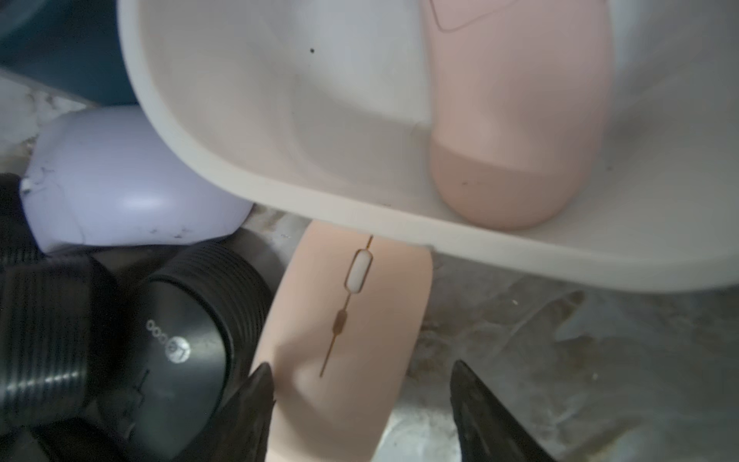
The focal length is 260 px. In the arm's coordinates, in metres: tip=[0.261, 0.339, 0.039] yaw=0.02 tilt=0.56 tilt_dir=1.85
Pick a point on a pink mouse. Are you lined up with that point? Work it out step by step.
Pink mouse: pixel (343, 340)
Going straight down, the gripper lands at: (365, 377)
Offset right in the picture ≈ -0.007 m
Offset up in the picture ≈ 0.014 m
Picture right, in the arm's axes = (cos(yaw), sin(yaw)) = (cos(0.02), sin(0.02)) = (1.000, 0.020)
Picture up, in the arm's axes = (-sin(yaw), cos(yaw)) = (-0.020, 1.000)
Move = offset right · picture right + offset up · picture up = -0.007 · (1.000, 0.020) + 0.014 · (-0.020, 1.000) = (-0.007, 0.014) m
Target = tip + move = (0.261, 0.339) + (-0.007, 0.014) = (0.254, 0.353) m
Distance to move = √((-0.007)² + 0.014²) = 0.016 m
Lined up (within 0.02 m)? 0.016 < 0.02, so yes
